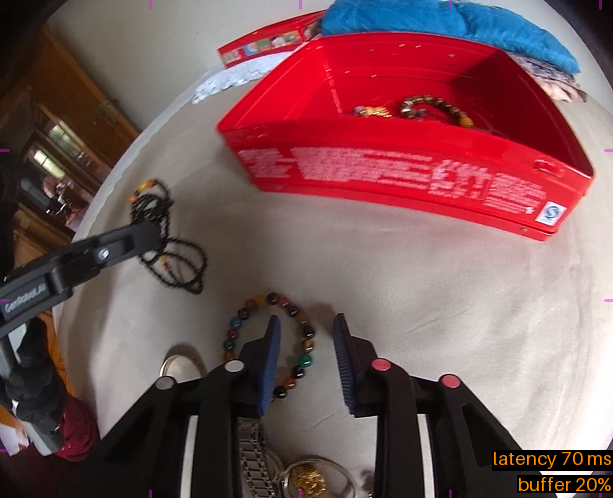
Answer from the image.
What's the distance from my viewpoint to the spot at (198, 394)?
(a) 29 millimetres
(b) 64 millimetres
b
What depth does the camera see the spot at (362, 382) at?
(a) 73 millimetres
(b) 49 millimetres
a
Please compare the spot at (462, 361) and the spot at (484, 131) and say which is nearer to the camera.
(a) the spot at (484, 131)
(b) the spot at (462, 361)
b
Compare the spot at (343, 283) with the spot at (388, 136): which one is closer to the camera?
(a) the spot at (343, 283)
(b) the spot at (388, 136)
b
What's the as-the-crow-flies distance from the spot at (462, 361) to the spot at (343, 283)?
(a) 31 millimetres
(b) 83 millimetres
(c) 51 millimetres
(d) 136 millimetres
b
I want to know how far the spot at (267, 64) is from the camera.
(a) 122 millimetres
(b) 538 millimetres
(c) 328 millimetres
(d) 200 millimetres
c
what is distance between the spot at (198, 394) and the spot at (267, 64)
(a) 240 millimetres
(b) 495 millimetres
b
